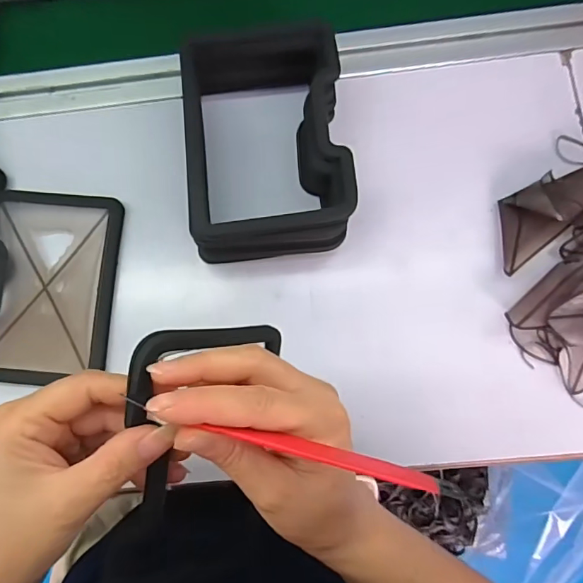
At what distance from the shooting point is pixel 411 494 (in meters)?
0.829

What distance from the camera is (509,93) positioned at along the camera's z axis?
0.401 metres

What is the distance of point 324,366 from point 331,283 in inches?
2.46

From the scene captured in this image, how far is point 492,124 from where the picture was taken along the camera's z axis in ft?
1.298

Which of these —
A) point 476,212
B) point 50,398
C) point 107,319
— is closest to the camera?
point 50,398

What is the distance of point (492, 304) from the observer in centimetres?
36.0

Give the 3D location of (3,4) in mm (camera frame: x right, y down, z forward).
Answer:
(-252, -250, 393)

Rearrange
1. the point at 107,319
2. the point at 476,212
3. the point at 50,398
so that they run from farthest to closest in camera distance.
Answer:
the point at 476,212 > the point at 107,319 > the point at 50,398

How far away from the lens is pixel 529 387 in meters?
0.351

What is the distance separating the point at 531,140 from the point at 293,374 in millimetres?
291

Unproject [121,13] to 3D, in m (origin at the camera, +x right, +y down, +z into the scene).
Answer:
(-0.149, -0.242, 0.404)

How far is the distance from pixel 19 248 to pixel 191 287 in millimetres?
136

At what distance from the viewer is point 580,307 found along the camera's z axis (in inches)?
13.69

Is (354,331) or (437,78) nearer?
(354,331)

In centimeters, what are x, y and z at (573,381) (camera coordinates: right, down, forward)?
(19.2, 6.3, 34.9)

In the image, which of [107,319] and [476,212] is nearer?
[107,319]

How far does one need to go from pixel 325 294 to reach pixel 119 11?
0.997ft

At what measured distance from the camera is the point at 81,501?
0.610 feet

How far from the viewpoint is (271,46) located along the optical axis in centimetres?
33.2

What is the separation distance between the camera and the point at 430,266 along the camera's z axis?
36.6cm

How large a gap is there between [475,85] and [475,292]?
0.171 metres

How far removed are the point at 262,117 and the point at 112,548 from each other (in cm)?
39.2
